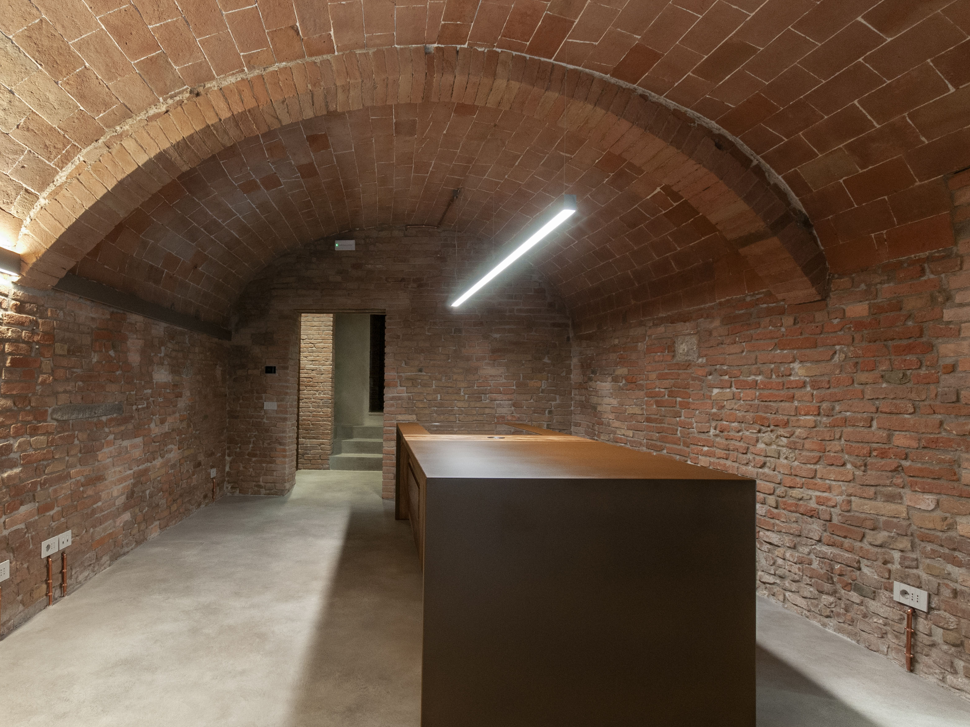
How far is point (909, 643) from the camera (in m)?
2.44
